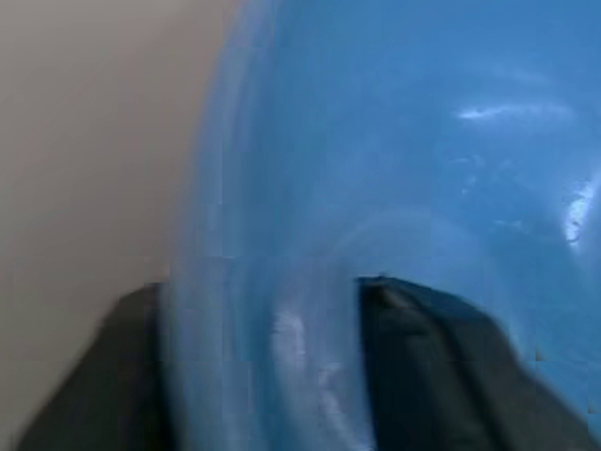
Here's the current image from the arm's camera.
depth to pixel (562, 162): 0.144 m
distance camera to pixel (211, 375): 0.071 m
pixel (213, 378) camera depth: 0.070 m
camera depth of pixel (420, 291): 0.084 m
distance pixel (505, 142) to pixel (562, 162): 0.014 m
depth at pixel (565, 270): 0.144 m
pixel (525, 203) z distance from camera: 0.142 m
